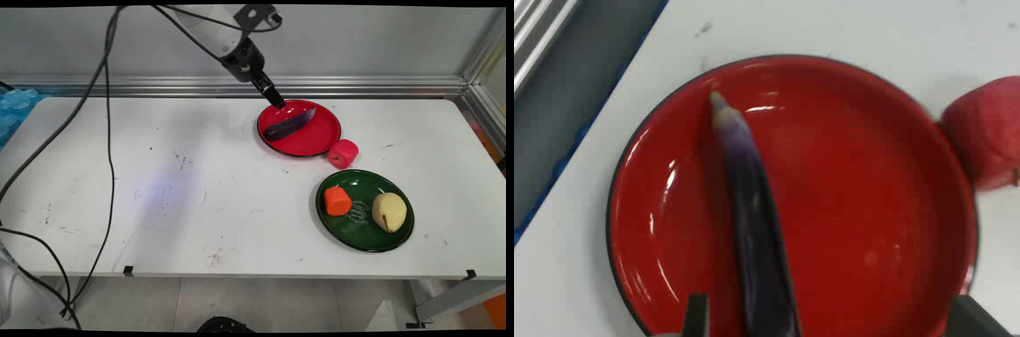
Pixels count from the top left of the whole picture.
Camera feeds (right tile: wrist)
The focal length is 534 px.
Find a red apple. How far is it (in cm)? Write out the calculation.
Pixel: (989, 134)
Edge pixels: (980, 87), (980, 191)
Apparent span = 191 - 87 = 104 px
Real span ≈ 7.0 cm
Depth = focal length * real span / apparent span = 534 * 7.0 / 104 = 35.9 cm
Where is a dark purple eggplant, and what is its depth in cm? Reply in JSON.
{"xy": [759, 258], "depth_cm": 35.1}
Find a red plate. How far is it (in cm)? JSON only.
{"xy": [869, 204], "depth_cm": 38.0}
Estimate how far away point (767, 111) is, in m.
0.404
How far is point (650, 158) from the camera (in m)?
0.384
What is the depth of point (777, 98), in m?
0.403
